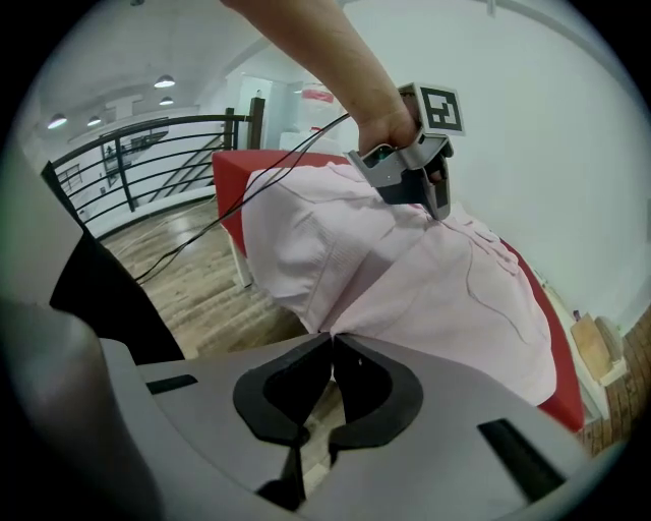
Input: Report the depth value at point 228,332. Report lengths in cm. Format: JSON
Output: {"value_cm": 69.2}
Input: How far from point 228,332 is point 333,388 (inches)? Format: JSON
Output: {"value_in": 24.4}
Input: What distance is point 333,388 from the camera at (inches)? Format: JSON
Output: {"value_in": 24.5}
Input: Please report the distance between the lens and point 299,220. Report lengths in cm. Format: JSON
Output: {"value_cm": 20.9}
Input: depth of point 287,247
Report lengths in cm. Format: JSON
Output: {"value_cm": 24.5}
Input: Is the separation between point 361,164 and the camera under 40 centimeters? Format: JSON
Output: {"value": true}
